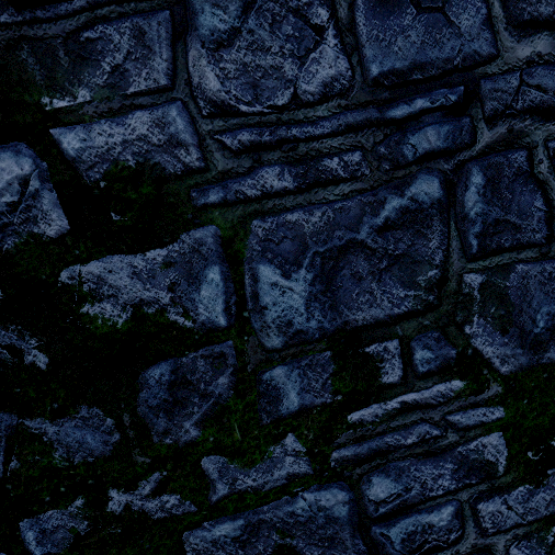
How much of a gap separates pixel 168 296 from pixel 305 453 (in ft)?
4.09

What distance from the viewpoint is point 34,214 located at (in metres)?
1.69

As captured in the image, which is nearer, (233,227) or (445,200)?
(233,227)

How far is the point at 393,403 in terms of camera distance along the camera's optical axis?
215 centimetres

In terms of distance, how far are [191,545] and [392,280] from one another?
6.54 ft

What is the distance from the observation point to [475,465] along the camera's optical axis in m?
2.31

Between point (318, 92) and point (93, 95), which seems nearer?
point (93, 95)

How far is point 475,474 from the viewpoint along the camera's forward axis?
2.31 metres

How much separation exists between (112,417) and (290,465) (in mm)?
1080

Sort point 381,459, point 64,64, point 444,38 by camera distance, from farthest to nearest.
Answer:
point 381,459 → point 444,38 → point 64,64

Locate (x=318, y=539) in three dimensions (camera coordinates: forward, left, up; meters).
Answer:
(2.16, -0.26, -1.66)

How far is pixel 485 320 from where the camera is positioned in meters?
2.21

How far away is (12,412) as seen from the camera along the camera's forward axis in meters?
1.76

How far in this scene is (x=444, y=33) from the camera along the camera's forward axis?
6.51 feet

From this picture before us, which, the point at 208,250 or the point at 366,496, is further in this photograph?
the point at 366,496

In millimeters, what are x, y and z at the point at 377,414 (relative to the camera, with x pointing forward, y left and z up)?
(2143, -604, -837)

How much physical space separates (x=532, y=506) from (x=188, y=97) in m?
3.34

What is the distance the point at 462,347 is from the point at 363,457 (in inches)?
35.8

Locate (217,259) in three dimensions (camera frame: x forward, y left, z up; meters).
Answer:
(1.88, 0.33, 0.09)

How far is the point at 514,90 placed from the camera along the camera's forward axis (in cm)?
209

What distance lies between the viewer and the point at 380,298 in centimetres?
207

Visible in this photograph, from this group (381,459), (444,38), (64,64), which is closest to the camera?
(64,64)

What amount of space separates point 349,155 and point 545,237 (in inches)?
51.4
